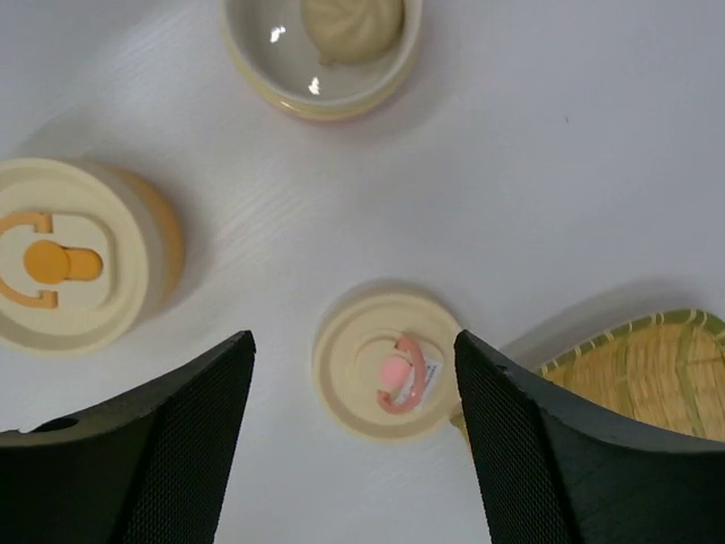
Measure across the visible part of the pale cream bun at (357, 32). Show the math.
Actual span ≈ 5.4 cm
Endpoints: (307, 32), (400, 32)
Span in pixels = 400 - 307 = 93 px
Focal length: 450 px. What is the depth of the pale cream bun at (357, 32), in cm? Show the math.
Distance from the camera = focal length * actual span / span in pixels = 450 * 5.4 / 93 = 26.1 cm
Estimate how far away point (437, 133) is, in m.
0.30
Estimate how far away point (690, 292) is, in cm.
33.6
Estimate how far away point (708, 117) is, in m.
0.31
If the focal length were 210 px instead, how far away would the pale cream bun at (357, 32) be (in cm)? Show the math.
Distance from the camera = focal length * actual span / span in pixels = 210 * 5.4 / 93 = 12.2 cm
